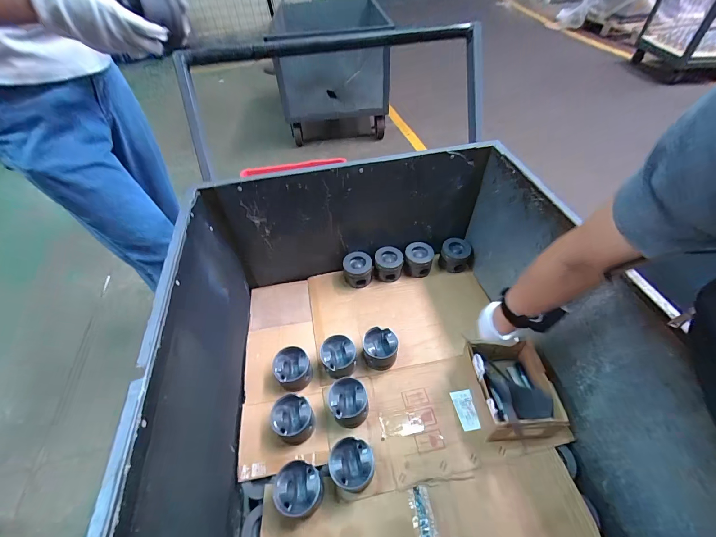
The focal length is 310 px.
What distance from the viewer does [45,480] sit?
938 millimetres

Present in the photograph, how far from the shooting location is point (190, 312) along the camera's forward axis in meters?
0.808

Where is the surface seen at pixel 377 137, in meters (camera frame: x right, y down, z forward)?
(0.137, -0.935, 2.219)

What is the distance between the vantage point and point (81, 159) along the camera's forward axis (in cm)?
60.8

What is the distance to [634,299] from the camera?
1.617 feet

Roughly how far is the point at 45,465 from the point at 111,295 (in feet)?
1.986

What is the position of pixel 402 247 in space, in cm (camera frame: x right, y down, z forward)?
(13.9, -6.6, 97.4)

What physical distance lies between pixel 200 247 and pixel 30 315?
1.056 meters

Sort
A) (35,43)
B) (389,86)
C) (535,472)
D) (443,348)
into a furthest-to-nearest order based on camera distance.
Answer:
(389,86) → (443,348) → (535,472) → (35,43)

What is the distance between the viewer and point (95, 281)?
4.456ft

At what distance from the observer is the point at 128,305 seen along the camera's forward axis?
128.3 centimetres

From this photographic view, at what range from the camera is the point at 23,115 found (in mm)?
540

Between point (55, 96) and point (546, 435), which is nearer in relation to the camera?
point (55, 96)

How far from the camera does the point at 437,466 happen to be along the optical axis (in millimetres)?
650

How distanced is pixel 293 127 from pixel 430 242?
4.726ft

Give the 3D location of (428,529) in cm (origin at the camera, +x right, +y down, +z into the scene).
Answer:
(13.2, 49.2, 58.6)

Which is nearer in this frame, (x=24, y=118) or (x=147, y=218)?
(x=24, y=118)

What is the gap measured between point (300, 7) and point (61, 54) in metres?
1.851

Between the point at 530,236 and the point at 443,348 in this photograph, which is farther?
the point at 443,348

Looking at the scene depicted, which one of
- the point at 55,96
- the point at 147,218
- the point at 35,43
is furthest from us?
the point at 147,218

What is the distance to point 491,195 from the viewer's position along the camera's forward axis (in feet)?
2.746

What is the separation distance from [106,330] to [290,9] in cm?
201.5

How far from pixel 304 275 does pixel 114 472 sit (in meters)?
0.672
